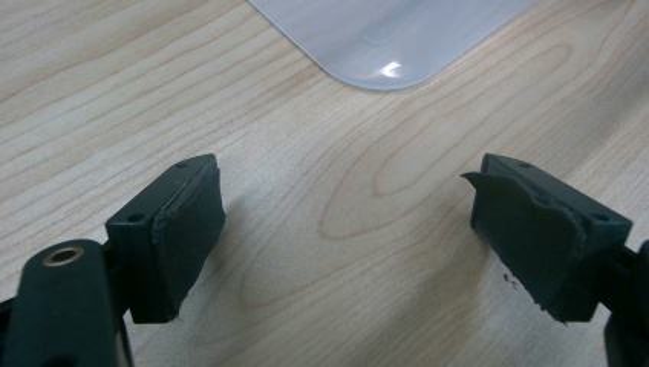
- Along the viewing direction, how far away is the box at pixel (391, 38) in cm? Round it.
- It's about 13 centimeters away.
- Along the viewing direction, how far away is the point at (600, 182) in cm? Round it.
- It's about 11 centimeters away.
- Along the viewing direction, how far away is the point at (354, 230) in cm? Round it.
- It's about 10 centimeters away.
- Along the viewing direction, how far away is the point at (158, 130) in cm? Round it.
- It's about 12 centimeters away.
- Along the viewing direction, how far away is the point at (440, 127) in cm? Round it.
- It's about 12 centimeters away.
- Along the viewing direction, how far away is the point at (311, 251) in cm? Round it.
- It's about 10 centimeters away.
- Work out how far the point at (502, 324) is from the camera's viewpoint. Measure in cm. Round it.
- That's 9 centimeters.
